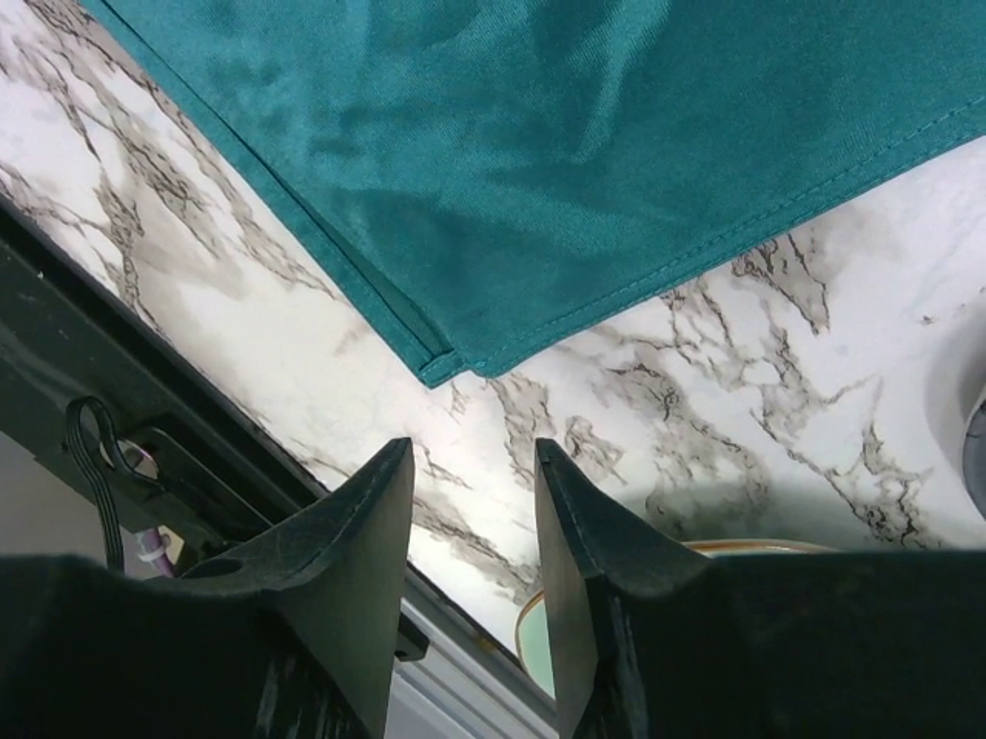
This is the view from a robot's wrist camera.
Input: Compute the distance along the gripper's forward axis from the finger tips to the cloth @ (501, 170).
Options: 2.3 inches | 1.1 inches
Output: 2.3 inches
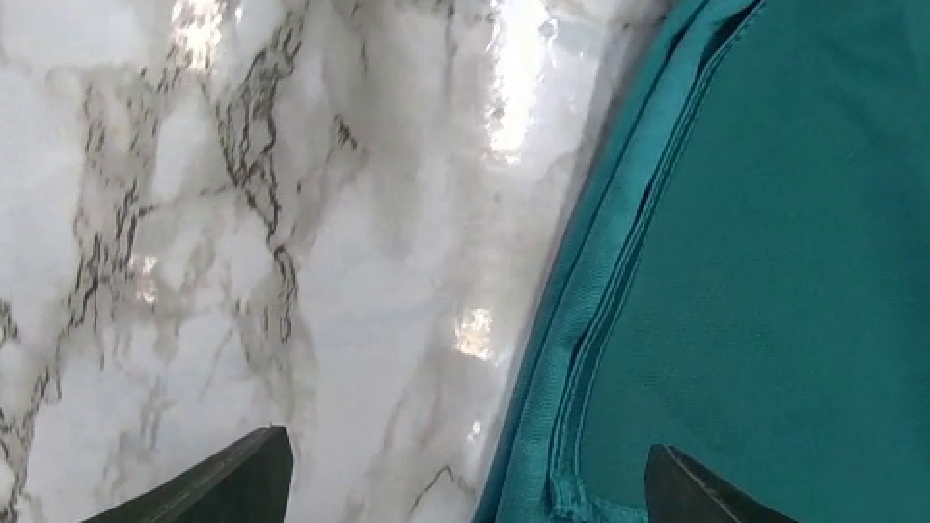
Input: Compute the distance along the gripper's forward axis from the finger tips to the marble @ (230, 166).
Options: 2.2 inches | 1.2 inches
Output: 2.2 inches
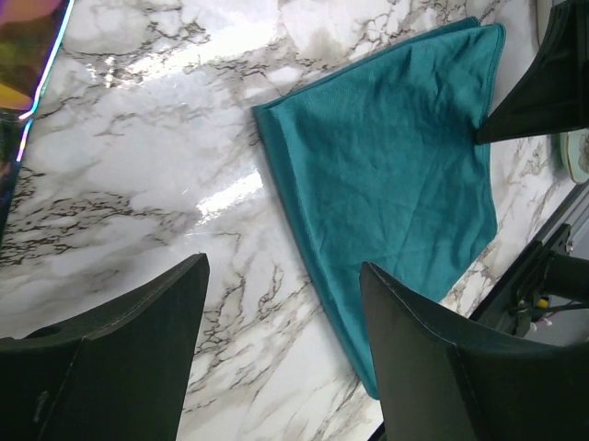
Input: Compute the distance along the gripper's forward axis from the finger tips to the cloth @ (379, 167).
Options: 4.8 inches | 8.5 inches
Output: 4.8 inches
